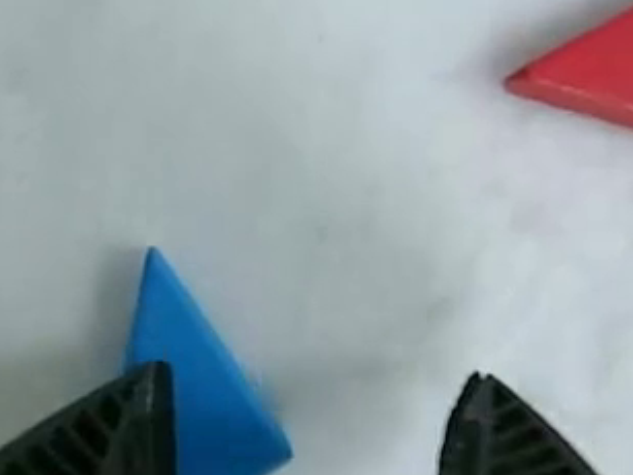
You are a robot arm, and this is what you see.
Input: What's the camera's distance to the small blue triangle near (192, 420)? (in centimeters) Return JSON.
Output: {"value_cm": 12.8}
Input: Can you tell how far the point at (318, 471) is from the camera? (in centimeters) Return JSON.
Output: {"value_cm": 13.5}
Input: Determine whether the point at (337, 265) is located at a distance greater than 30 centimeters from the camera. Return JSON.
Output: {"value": false}
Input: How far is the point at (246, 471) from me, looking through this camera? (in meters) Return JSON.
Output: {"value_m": 0.129}
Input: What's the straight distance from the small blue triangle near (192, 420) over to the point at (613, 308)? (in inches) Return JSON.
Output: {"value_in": 2.5}
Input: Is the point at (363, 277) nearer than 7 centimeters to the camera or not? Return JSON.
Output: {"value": false}
